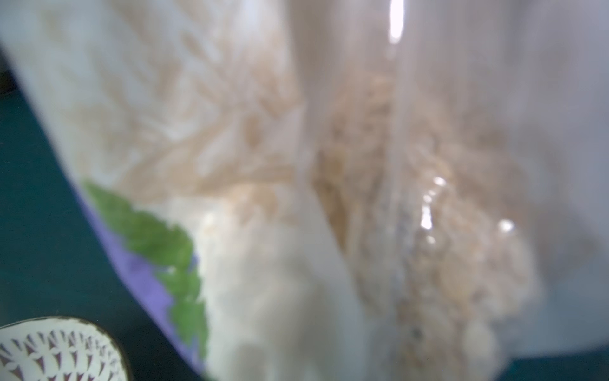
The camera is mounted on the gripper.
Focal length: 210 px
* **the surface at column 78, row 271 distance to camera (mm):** 176
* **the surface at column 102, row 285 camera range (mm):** 174
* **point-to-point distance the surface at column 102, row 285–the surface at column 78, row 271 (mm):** 24
